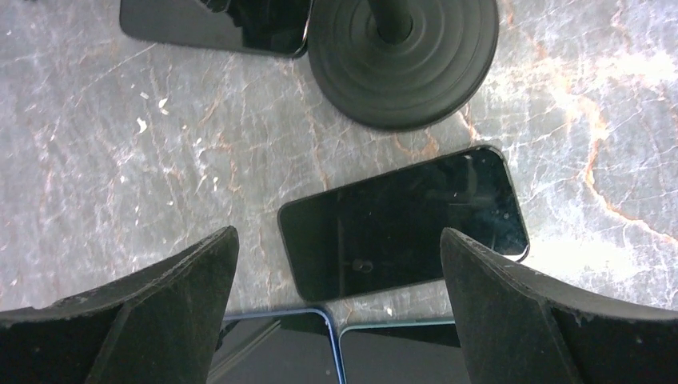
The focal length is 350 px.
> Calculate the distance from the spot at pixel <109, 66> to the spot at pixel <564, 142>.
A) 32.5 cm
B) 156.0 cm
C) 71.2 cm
A
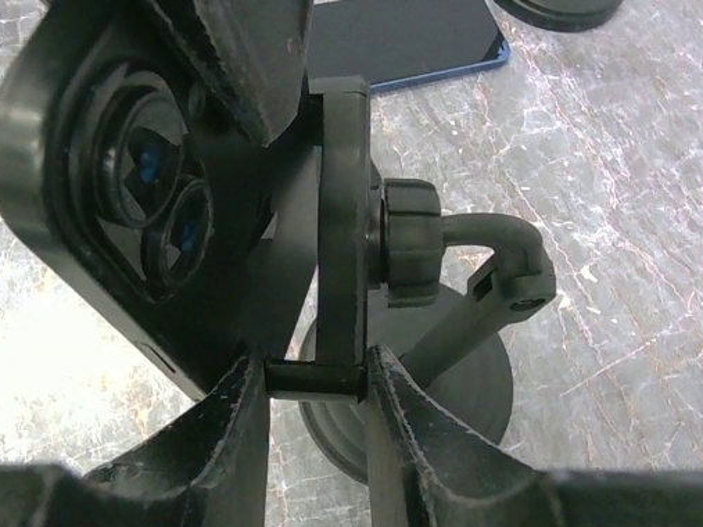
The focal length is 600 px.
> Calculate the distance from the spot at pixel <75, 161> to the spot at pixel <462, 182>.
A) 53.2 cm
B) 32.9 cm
B
